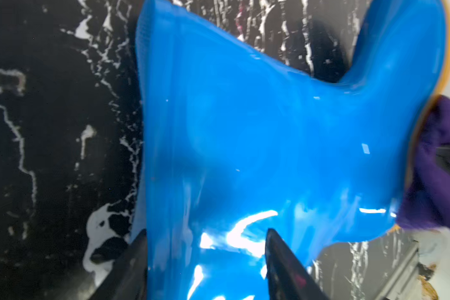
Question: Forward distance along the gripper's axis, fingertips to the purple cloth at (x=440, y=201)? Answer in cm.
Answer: Still 5.4 centimetres.

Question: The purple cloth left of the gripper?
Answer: No.

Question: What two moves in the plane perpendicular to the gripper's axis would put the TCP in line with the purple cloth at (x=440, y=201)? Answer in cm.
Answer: You'd move 17.3 centimetres right and 3.5 centimetres down.

